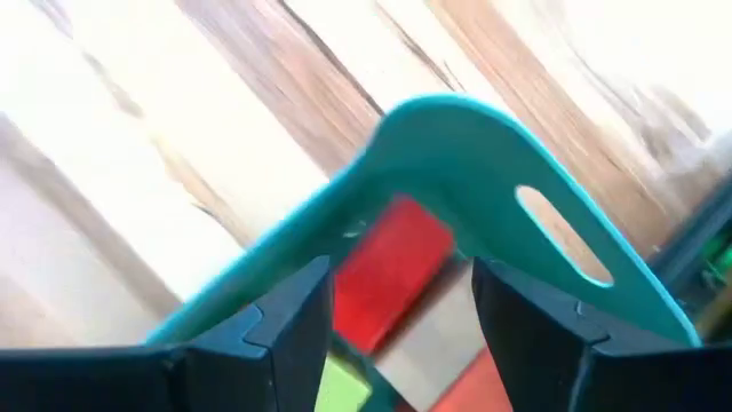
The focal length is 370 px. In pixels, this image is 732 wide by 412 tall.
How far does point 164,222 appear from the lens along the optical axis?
0.566 feet

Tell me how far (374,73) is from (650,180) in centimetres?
16.8

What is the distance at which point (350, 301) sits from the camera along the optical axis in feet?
0.475

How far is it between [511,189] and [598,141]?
112mm

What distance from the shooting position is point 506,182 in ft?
0.439

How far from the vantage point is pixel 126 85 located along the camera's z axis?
0.173 m

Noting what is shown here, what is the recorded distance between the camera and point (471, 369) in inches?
6.09

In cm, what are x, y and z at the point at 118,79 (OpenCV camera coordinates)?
(-11.9, -6.0, 17.3)

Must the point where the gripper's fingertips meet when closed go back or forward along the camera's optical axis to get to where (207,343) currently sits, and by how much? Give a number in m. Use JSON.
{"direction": "back", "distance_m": 0.051}

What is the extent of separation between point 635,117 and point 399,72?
5.52 inches

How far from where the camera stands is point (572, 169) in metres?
0.205

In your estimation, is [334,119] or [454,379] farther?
[334,119]

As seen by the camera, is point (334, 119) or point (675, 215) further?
point (675, 215)

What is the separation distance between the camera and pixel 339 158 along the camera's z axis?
0.612 feet

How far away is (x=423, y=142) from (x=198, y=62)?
0.121 metres

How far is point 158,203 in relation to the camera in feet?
0.566

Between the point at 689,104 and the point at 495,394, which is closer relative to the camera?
the point at 495,394

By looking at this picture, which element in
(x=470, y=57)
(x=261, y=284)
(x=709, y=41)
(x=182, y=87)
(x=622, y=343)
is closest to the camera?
(x=622, y=343)

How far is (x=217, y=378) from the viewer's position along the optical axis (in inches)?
1.73

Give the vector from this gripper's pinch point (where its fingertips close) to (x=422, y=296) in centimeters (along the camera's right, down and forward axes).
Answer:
(1.0, 1.9, 4.9)

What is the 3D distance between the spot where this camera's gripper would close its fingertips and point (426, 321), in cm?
5.6

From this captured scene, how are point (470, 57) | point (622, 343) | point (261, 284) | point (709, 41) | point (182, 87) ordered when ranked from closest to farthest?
point (622, 343), point (261, 284), point (182, 87), point (470, 57), point (709, 41)

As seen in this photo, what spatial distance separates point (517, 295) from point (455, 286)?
0.081m

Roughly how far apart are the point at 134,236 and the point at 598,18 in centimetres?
27.3

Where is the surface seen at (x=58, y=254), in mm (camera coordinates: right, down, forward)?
(-141, 21, 165)

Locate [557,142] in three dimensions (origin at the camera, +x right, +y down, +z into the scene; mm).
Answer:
(101, -36, 205)

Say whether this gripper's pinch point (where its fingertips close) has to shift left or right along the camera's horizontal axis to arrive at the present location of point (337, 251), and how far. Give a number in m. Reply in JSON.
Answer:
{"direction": "left", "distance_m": 0.027}
